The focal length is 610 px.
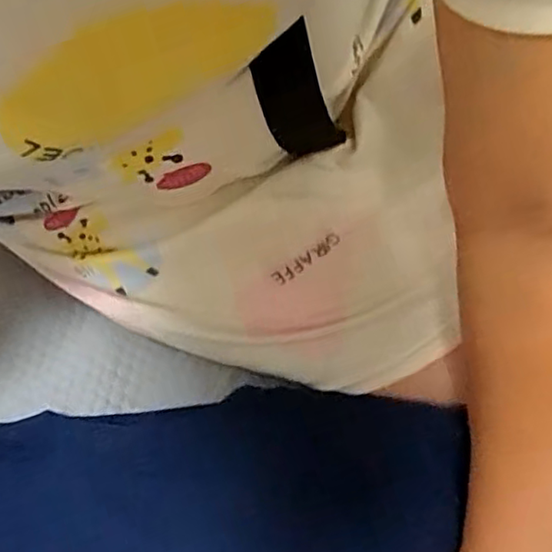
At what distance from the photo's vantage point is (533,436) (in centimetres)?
28.5

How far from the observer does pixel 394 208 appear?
404 millimetres

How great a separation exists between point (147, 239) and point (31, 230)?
3.37 inches

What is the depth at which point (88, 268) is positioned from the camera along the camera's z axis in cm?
40.4

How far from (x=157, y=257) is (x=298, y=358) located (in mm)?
115

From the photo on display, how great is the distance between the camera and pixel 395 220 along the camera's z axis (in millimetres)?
399

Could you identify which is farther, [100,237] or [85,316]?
[85,316]

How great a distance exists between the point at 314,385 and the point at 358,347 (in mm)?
50

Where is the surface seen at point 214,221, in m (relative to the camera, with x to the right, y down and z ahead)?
(-0.039, -0.030, 0.381)

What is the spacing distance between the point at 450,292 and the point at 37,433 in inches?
11.33

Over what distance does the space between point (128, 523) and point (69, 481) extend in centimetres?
5.0

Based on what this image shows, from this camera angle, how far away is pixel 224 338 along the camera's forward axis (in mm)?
411

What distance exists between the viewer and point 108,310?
43.1 cm

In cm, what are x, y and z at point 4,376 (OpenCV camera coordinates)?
(-21.0, 7.9, 45.0)

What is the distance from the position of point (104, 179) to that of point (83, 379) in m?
0.17

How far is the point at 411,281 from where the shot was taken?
38.6cm

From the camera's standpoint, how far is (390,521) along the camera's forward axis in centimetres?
39.1

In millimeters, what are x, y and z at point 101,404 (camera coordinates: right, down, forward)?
(-130, 96, 433)

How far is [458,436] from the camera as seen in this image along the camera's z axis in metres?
0.39
